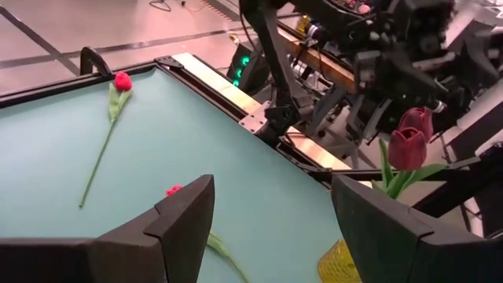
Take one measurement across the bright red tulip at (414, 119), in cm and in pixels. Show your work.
Real size ≈ 3.2 cm
Endpoints: (403, 115), (432, 126)
Apparent size = √((432 - 403)² + (126 - 115)²) = 31 px
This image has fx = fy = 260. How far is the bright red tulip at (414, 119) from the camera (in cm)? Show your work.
Depth = focal length × real size / apparent size = 260 × 3.2 / 31 = 26.8 cm
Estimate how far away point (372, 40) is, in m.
0.412
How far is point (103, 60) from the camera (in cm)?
57.1
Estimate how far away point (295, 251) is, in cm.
46.1
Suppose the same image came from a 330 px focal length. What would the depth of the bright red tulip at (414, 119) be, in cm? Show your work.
Depth = focal length × real size / apparent size = 330 × 3.2 / 31 = 34.1 cm
